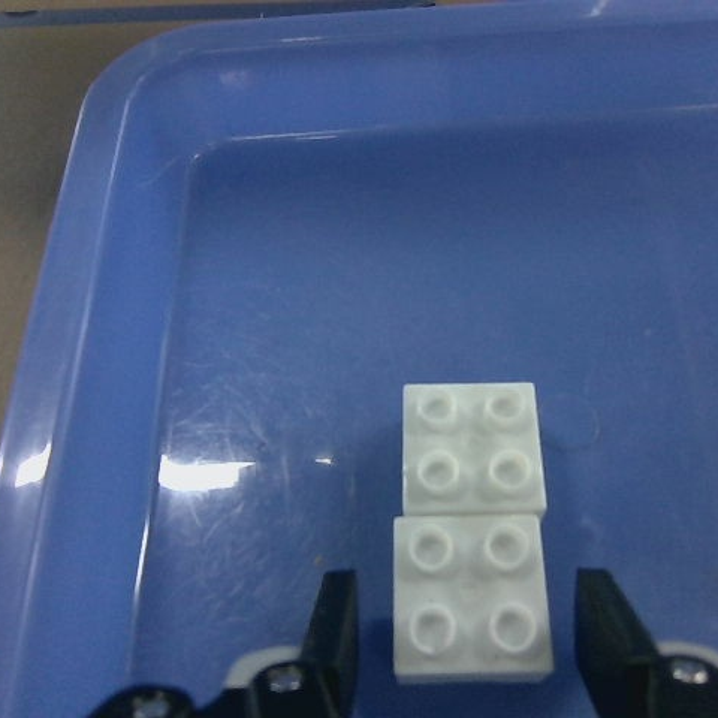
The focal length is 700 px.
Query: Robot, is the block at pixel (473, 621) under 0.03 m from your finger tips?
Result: Yes
